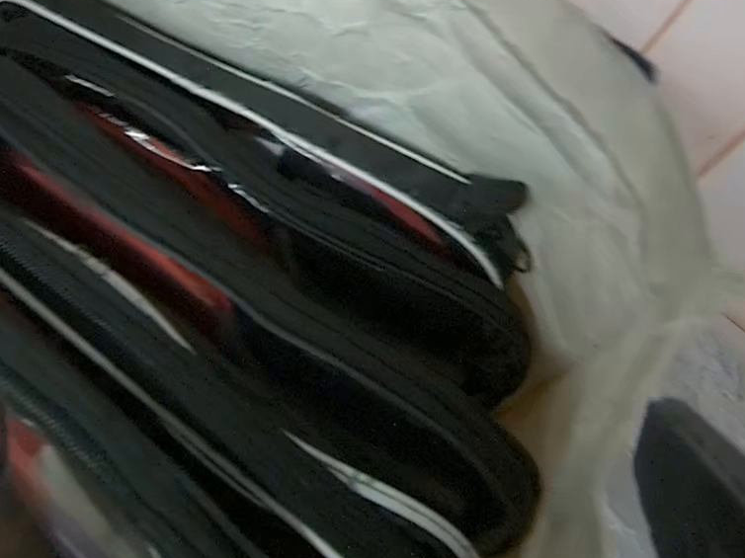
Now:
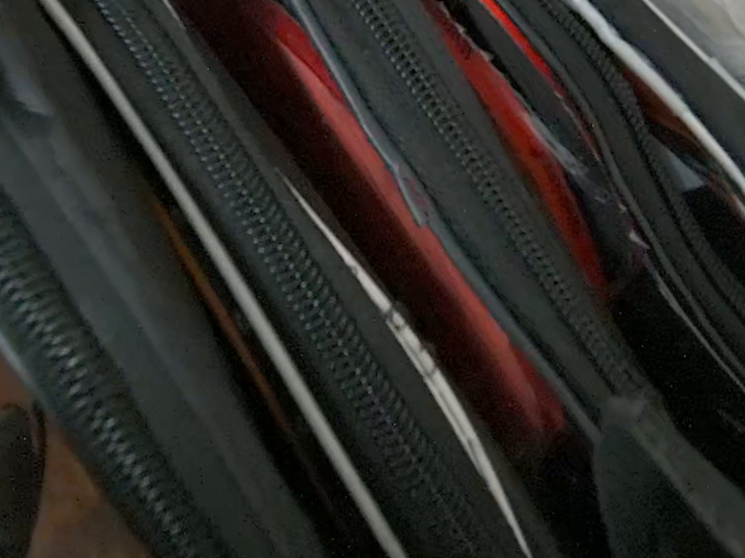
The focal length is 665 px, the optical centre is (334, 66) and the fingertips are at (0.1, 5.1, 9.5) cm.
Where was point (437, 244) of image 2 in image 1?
[130, 234]
